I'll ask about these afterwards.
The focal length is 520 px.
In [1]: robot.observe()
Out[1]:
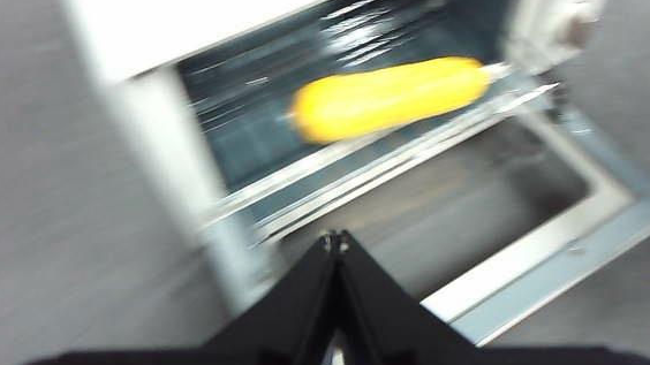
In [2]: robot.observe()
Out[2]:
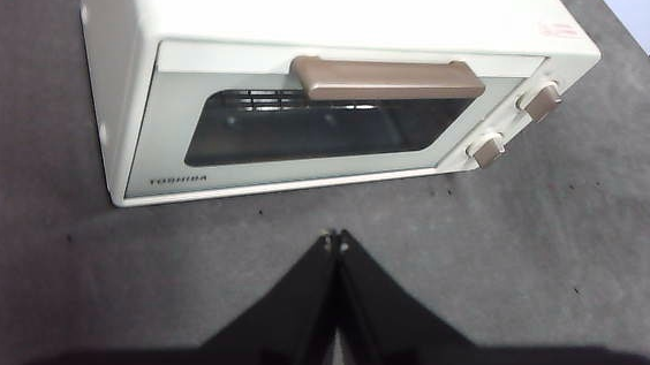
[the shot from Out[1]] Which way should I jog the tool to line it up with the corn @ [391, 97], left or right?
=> Right, no doubt.
